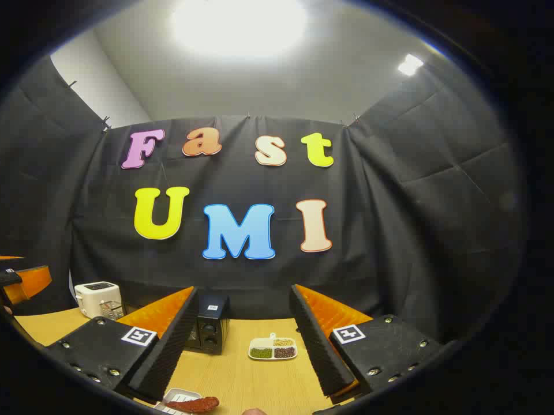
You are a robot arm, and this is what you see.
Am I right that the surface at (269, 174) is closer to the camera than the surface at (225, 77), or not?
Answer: yep
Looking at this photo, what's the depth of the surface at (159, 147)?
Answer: 91.2 centimeters
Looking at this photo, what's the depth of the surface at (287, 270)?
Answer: 81.6 centimeters
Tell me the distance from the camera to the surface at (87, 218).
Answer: 66.3 centimeters
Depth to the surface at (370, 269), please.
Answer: 84.7 centimeters
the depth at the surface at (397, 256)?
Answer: 74.1 centimeters
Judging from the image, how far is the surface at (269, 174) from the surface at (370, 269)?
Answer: 78.5 centimeters
